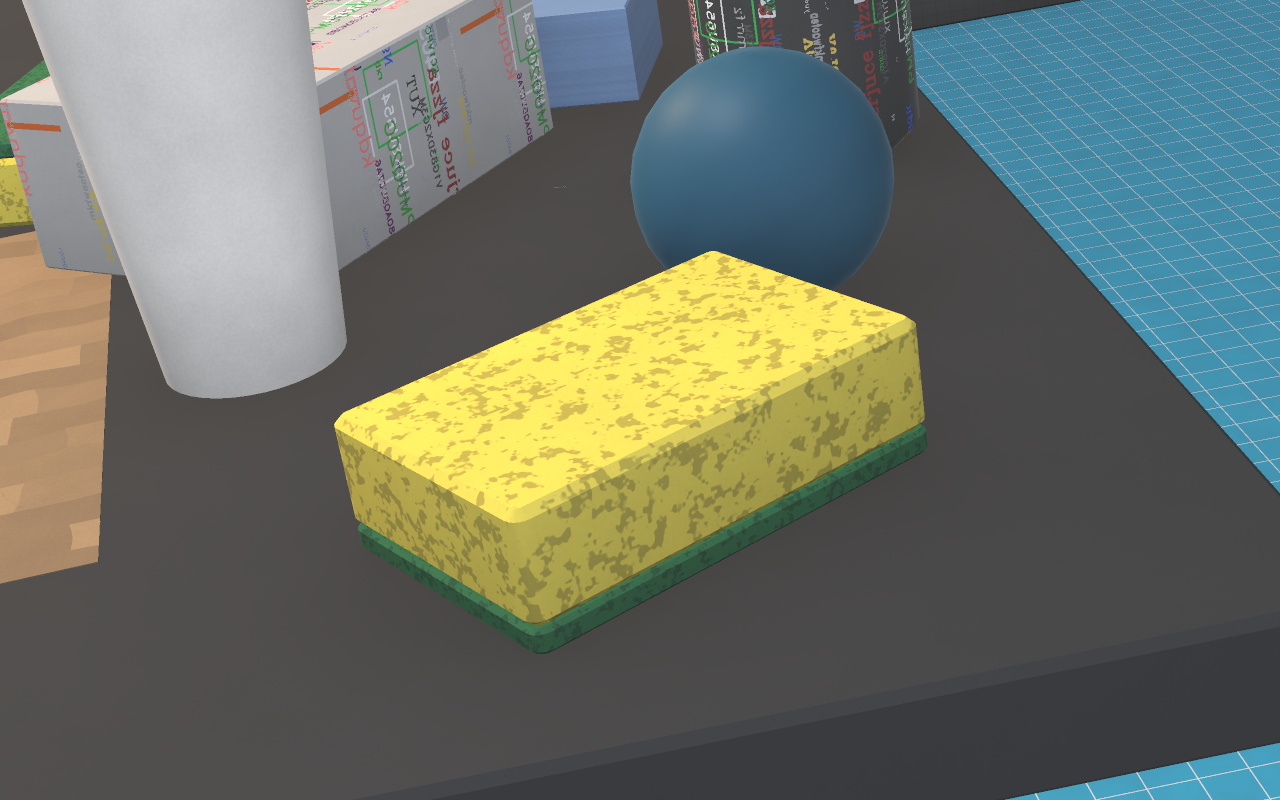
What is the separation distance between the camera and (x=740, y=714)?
397mm

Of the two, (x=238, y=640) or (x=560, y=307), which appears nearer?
(x=238, y=640)

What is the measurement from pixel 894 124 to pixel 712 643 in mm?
260

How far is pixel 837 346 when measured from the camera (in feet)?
1.49

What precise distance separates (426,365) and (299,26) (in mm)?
92

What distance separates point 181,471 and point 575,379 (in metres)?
0.12

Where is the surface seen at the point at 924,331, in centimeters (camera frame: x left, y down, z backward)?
(-7.0, -1.7, -53.2)

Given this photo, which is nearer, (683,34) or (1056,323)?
(1056,323)

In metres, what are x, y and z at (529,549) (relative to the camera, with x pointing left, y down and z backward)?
(0.021, 0.029, -0.413)

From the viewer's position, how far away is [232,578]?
1.542 feet

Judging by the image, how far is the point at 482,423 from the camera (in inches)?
17.58

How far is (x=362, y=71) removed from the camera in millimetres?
622

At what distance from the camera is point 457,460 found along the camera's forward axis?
0.43 m

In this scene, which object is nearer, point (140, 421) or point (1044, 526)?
point (1044, 526)

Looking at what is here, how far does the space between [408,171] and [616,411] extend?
0.23 m

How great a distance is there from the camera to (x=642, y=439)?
1.410ft

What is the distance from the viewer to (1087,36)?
11.180ft
